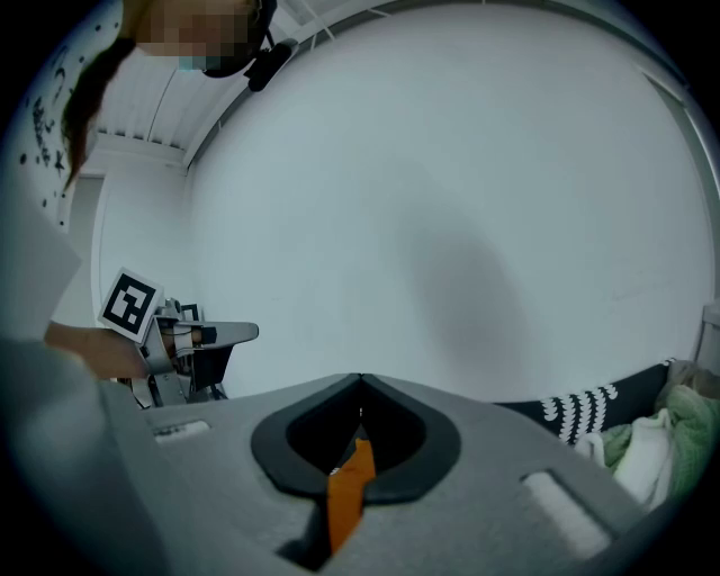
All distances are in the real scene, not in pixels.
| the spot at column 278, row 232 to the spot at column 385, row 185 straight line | 47.0 cm |
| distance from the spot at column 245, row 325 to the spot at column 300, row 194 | 58.3 cm |
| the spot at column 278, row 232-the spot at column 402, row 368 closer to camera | the spot at column 402, row 368 |
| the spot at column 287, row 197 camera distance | 62.6 cm |
